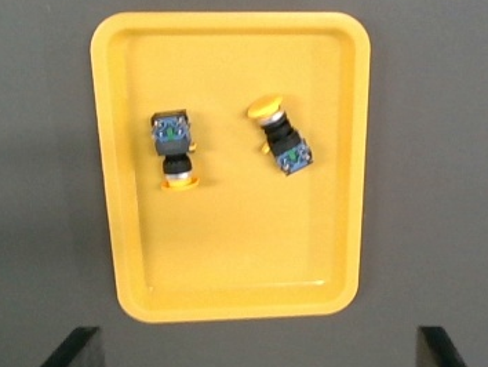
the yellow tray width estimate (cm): 26
